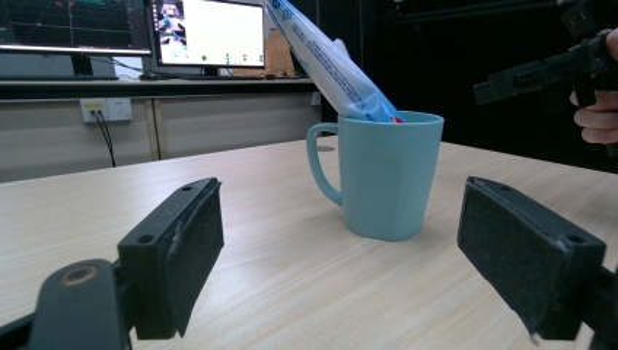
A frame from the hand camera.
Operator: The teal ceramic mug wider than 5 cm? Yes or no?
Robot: Yes
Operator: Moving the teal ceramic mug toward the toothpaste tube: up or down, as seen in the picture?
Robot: up
